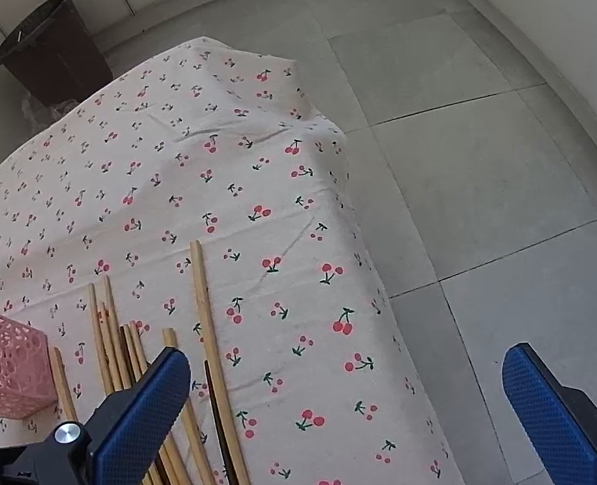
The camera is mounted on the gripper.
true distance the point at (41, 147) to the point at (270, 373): 419 mm
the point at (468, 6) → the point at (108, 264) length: 930 mm
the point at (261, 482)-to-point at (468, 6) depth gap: 536 mm
